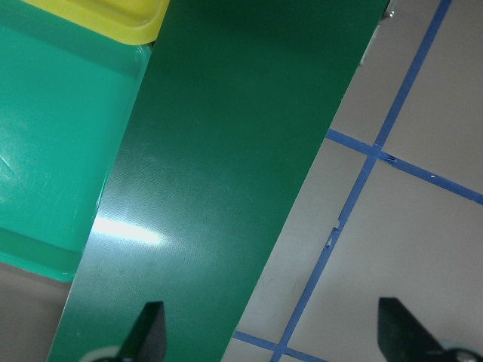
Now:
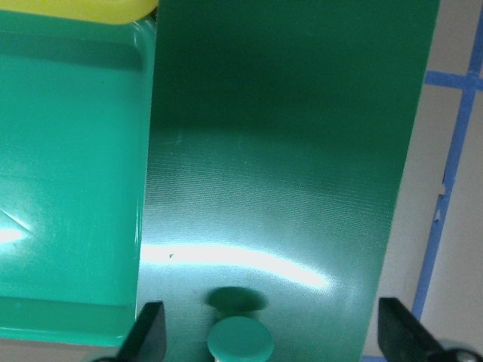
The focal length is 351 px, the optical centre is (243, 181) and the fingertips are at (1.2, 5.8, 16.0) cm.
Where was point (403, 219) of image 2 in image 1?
[303, 239]
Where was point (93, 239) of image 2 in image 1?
[64, 193]
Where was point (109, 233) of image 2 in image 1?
[78, 192]
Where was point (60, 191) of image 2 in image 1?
[47, 151]
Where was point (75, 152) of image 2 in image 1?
[67, 124]
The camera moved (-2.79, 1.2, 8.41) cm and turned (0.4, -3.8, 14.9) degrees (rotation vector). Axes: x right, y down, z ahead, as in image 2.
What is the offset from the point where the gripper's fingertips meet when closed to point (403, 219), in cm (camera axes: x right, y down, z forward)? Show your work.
In image 1: (303, 239)
Lens distortion: small
With the camera's turn undone = (303, 239) rotated by (-0.4, 3.8, -14.9) degrees = (341, 222)
Parallax in x = 341 − 403 = -62 px
Pixels from centre = 341 − 243 = 98 px
Depth = (focal length × move right − pixels from centre × move ahead) ÷ parallax = (351 × (-2.79) − 98 × 8.41) ÷ (-62) = (-979.29 − 824.18) ÷ (-62) = -1803.47 ÷ (-62) = 29.1 cm
Right of the camera = (x − centre x) × depth ÷ focal length = (403 − 243) × 29.1 ÷ 351 = 13.3 cm
Down from the camera = (y − centre y) × depth ÷ focal length = (219 − 181) × 29.1 ÷ 351 = 3.2 cm
From the fingertips = (right, down, depth) − fingertips = (13.3, 3.2, 29.1) − (1.2, 5.8, 16.0) = (12.1, -2.6, 13.1) cm
Between the fingers? no
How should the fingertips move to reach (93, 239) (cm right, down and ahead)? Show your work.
In image 1: (64, 193)
Lens distortion: small
With the camera's turn undone = (64, 193) rotated by (-0.4, 3.8, -14.9) degrees = (101, 236)
Parallax in x = 101 − 93 = 8 px, too small to triangulate
Estimated depth ≈ 28.2 cm
Right of the camera = (x − centre x) × depth ÷ focal length = (93 − 243) × 28.2 ÷ 351 = -12.1 cm
Down from the camera = (y − centre y) × depth ÷ focal length = (239 − 181) × 28.2 ÷ 351 = 4.7 cm
From the fingertips = (right, down, depth) − fingertips = (-12.1, 4.7, 28.2) − (1.2, 5.8, 16.0) = (-13.3, -1.1, 12.2) cm
Between the fingers? no
